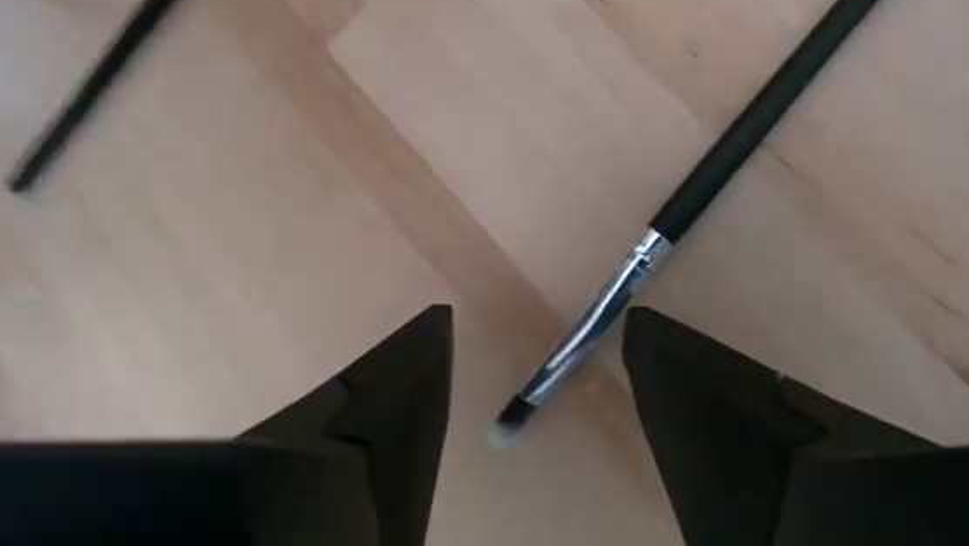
fingertip distance (the dark-handled paintbrush at pixel x=750, y=112): 5.5 cm
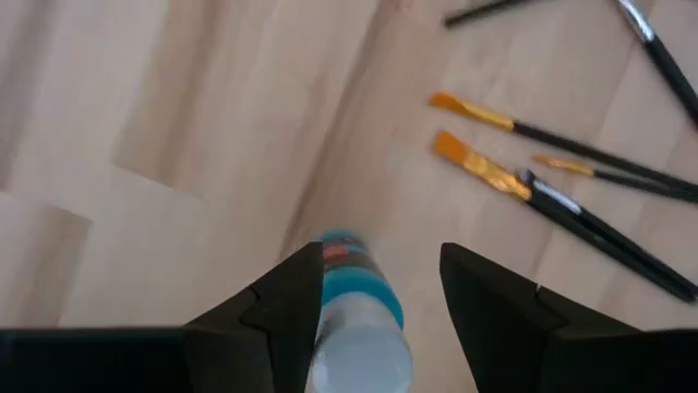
fingertip distance (the upright teal paint bottle at pixel x=354, y=317): 2.4 cm
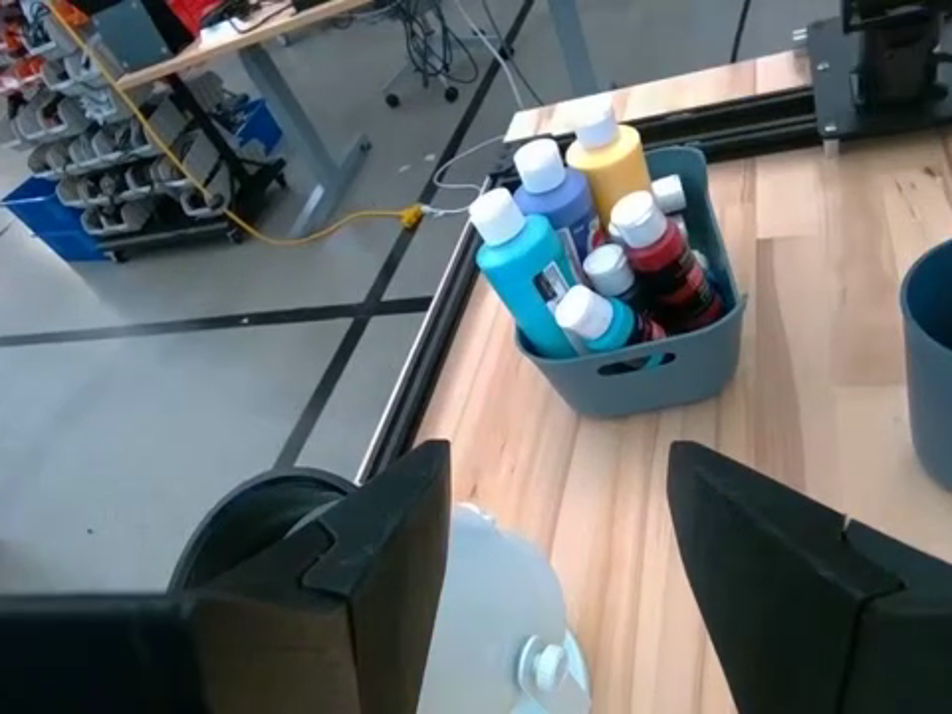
fingertip distance (the teal tub at pixel x=649, y=367): 29.3 cm
